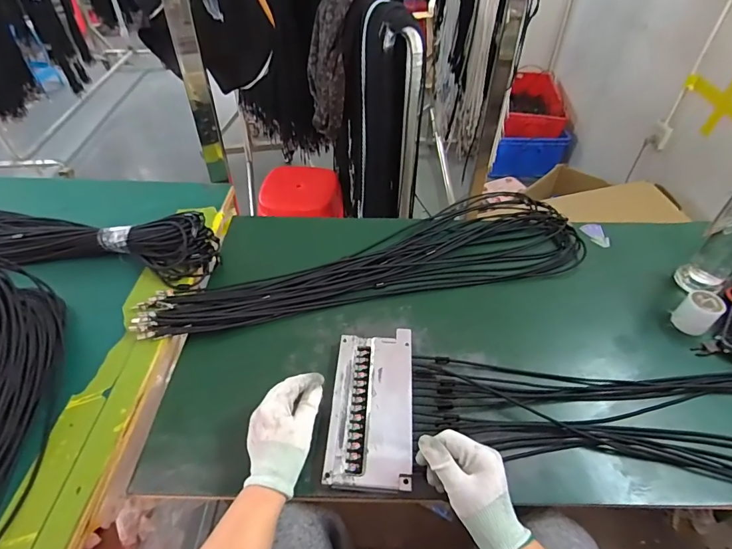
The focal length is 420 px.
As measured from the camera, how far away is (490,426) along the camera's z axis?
52.4cm

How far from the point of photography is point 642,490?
1.583 feet

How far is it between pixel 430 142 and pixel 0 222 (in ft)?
6.086

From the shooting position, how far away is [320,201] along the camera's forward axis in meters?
1.454

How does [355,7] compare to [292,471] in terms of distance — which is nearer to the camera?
[292,471]

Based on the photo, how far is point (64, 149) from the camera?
2195mm

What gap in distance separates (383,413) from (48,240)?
602 mm

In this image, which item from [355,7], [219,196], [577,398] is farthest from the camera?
[355,7]

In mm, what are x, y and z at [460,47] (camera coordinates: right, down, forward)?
(266, -640, 1189)

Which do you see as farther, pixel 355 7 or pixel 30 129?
pixel 30 129

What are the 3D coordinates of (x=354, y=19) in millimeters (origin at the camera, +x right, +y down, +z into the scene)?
(-29, -621, 1026)

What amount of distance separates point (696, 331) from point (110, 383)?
820mm

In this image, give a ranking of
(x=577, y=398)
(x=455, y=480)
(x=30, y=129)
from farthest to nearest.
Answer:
(x=30, y=129) > (x=577, y=398) > (x=455, y=480)

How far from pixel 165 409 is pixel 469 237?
21.54 inches

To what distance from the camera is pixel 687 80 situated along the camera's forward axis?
1.348 m

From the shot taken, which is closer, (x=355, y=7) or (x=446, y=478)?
(x=446, y=478)

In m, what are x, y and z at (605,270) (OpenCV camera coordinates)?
(0.411, -0.006, 0.725)

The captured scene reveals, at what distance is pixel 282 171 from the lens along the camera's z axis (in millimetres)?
1434

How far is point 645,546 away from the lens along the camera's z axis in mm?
826

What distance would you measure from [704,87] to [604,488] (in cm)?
139.2

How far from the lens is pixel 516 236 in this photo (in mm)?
767

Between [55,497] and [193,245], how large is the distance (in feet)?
1.184

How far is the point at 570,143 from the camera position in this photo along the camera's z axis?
1962 mm
